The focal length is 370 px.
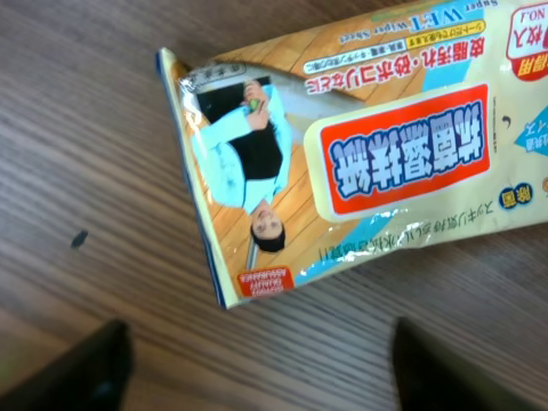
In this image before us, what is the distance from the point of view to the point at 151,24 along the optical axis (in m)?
0.168

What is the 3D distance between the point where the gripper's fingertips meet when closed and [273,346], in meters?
0.168

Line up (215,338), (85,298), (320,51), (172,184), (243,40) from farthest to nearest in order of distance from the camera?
1. (215,338)
2. (85,298)
3. (172,184)
4. (243,40)
5. (320,51)

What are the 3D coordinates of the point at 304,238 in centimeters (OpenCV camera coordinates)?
(1.4, 1.6, 18.0)

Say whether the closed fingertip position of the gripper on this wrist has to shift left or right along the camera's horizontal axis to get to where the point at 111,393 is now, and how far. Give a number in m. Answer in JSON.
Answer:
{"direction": "left", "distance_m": 0.033}

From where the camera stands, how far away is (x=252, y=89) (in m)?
0.155

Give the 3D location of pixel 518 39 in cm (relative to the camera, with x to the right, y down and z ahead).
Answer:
(10.9, -7.4, 16.8)

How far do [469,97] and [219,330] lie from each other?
0.638ft

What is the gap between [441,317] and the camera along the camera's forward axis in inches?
10.06

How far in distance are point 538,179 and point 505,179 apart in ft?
0.067

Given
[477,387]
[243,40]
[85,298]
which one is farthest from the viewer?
[85,298]

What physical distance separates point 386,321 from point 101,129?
0.212 m

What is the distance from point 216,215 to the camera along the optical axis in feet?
0.569

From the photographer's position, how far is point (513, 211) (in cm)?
19.7

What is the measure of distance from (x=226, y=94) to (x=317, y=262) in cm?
9.1

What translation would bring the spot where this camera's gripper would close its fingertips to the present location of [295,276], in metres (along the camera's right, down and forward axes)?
(0.015, 0.002, 0.094)

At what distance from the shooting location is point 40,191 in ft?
0.633

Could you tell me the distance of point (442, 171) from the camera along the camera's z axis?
17.9 centimetres

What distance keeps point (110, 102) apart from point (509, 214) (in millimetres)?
212

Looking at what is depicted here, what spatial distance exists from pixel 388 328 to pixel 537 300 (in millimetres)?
105

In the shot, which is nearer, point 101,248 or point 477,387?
point 477,387

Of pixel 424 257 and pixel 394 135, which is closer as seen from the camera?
pixel 394 135

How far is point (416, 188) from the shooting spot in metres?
0.178

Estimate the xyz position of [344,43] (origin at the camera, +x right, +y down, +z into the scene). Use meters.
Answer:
(0.029, -0.068, 0.157)

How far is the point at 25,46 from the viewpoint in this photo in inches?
6.53

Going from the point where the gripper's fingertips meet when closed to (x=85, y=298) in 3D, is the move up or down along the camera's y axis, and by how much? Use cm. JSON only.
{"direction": "down", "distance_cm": 2.3}

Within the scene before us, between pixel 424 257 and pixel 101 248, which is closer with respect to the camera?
pixel 101 248
